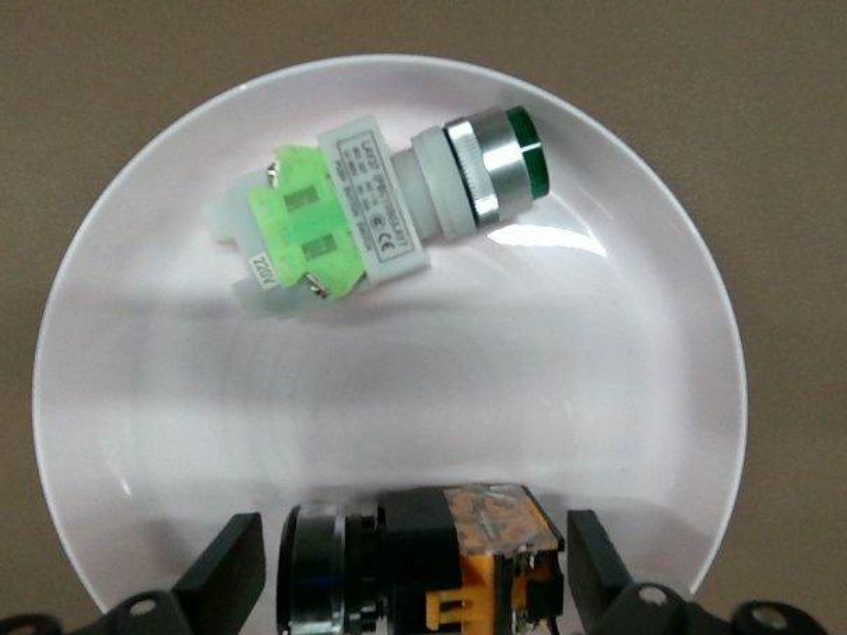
Sideways adjustment for the pink plate at pixel 168,409?
A) right by 7.0 centimetres B) left by 7.0 centimetres
Answer:
B)
how much left or right till im lined up with the orange switch at pixel 447,550
In centimetres, please.
Answer:
Right by 1.0 centimetres.
In this image, how far are the gripper's fingertips from the green-and-grey switch at pixel 372,214?
A) 9.5 centimetres B) 5.5 centimetres
Answer:
A)
